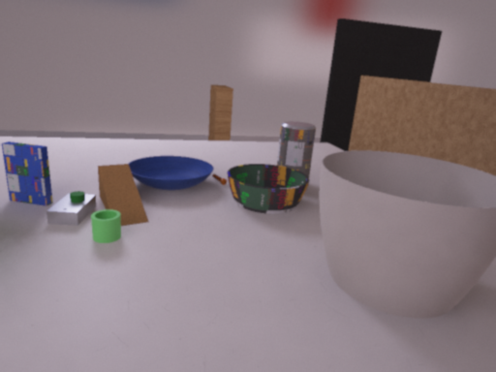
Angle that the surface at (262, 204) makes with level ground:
70 deg
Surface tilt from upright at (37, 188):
0 deg
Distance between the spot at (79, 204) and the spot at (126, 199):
2.5 inches
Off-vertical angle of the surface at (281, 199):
17 deg
